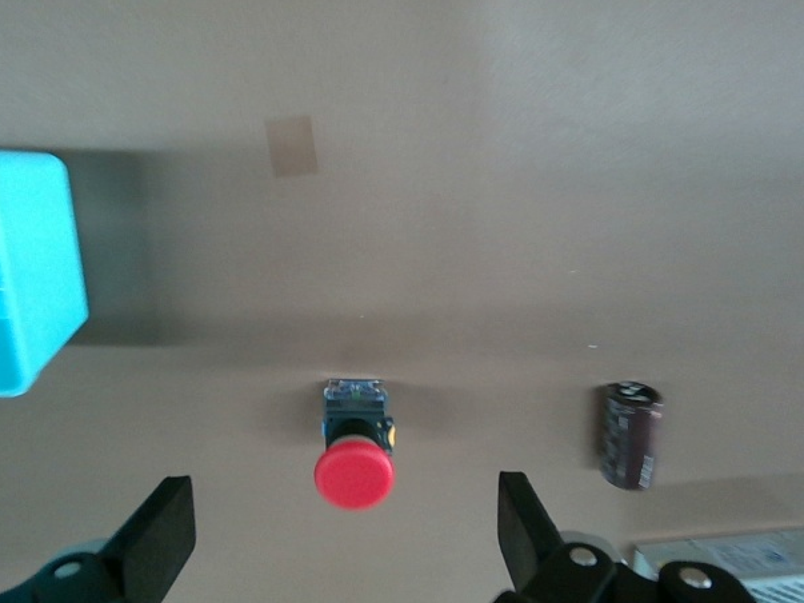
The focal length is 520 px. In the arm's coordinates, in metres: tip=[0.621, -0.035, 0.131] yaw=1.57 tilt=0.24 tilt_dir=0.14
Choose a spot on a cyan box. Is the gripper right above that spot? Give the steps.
Cyan box: pixel (18, 278)
Where the gripper would land: (354, 318)
Error right in the image ≈ -0.141 m
Error up in the image ≈ 0.050 m
Image right, in the arm's axes = (cos(yaw), sin(yaw)) = (cos(1.57), sin(1.57)) = (0.001, 1.000)
Image up, in the arm's axes = (-sin(yaw), cos(yaw)) = (-1.000, 0.001)
Move = error right × image right + error up × image up = -0.141 × (0.001, 1.000) + 0.050 × (-1.000, 0.001) = (-0.050, -0.141) m
New position = tip + move = (0.621, -0.035) + (-0.050, -0.141) = (0.571, -0.176) m
Distance to move = √((-0.050)² + (-0.141)²) = 0.150 m
Lined up (within 0.02 m)? 0.150 ≥ 0.02, so no
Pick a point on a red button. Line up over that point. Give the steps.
Red button: pixel (355, 472)
Where the gripper would land: (354, 318)
Error right in the image ≈ -0.001 m
Error up in the image ≈ -0.051 m
Image right, in the arm's axes = (cos(yaw), sin(yaw)) = (cos(1.57), sin(1.57)) = (0.001, 1.000)
Image up, in the arm's axes = (-sin(yaw), cos(yaw)) = (-1.000, 0.001)
Move = error right × image right + error up × image up = -0.001 × (0.001, 1.000) + (-0.051) × (-1.000, 0.001) = (0.051, -0.001) m
New position = tip + move = (0.621, -0.035) + (0.051, -0.001) = (0.672, -0.036) m
Distance to move = √(0.051² + (-0.001)²) = 0.051 m
Lined up before moving (within 0.02 m)? 0.051 ≥ 0.02, so no
